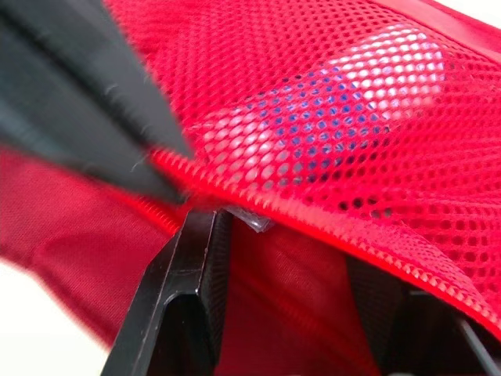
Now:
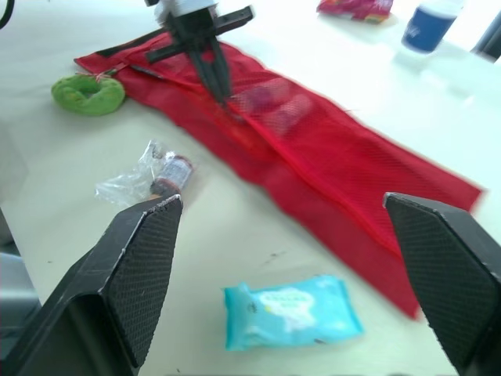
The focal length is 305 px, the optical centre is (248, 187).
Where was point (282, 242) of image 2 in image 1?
out of view
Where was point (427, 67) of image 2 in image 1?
out of view
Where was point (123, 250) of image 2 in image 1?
on the gripper
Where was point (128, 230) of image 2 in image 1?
on the gripper
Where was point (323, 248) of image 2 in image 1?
out of view
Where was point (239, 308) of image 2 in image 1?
out of view
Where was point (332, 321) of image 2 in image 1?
out of view
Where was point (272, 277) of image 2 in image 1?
out of view
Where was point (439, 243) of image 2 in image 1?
on the gripper
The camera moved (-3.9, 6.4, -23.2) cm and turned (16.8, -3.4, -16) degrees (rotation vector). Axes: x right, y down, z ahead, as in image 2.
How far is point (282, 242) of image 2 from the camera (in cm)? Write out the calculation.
In image 1: out of view, so can't triangulate
Estimated depth ~ 28.1 cm
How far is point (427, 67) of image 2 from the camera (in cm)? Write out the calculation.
In image 1: out of view, so can't triangulate
Estimated depth ~ 54.7 cm
